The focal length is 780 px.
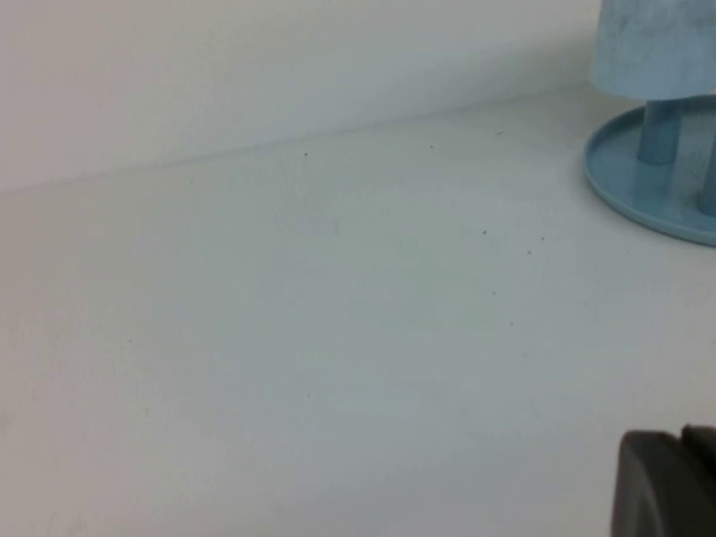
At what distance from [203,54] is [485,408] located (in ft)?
1.166

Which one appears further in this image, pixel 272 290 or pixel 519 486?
pixel 272 290

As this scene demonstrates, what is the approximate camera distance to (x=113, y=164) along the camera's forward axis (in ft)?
1.994

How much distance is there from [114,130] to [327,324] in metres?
0.272

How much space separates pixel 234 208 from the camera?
54.1 centimetres

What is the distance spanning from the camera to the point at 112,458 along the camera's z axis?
0.358m

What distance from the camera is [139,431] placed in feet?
1.214

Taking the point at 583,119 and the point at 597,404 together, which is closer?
the point at 597,404

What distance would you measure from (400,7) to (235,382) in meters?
0.339

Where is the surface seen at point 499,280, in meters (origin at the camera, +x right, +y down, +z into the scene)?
(0.080, 0.007, 0.440)

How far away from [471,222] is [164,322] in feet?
0.649

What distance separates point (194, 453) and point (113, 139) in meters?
0.321

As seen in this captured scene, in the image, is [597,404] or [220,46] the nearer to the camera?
[597,404]

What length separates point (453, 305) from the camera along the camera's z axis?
0.425 metres

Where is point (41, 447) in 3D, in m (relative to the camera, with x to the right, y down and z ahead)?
(-0.146, 0.083, 0.367)

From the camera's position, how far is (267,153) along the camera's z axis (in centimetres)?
60.8

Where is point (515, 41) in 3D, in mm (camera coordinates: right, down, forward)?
(127, -184, 635)

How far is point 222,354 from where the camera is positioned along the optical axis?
1.348 feet

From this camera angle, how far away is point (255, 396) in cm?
38.1

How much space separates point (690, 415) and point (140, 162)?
440mm

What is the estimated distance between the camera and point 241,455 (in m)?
0.350
